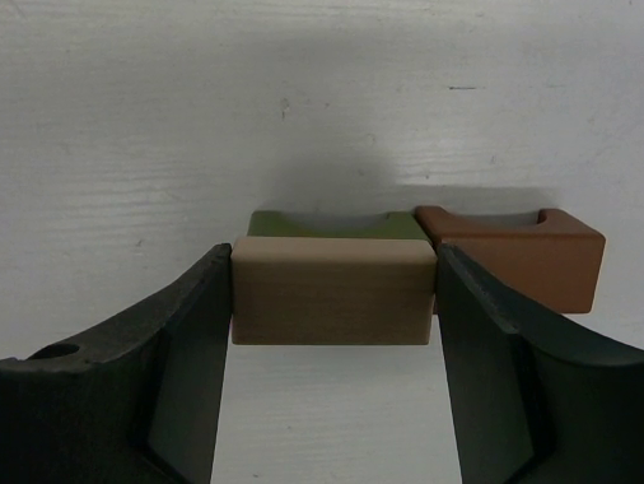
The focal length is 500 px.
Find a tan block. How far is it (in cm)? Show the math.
Pixel: (331, 294)
Edge pixels: (332, 344), (334, 238)
Apparent size = sqrt((334 - 332)^2 + (344 - 238)^2) = 106 px
True size ≈ 3.1 cm
Depth = focal length * true size / apparent size = 500 * 3.1 / 106 = 14.6 cm
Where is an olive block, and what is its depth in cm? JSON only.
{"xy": [336, 222], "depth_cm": 18.1}
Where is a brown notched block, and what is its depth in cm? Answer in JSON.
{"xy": [519, 255], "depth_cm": 15.9}
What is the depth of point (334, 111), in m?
0.17
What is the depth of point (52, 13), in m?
0.15
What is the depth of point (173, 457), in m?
0.09
